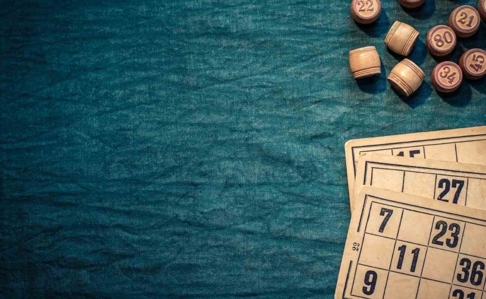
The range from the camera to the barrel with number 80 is 0.426m.
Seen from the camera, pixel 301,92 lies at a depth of 0.437m.
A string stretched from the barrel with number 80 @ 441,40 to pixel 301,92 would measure 0.098m.
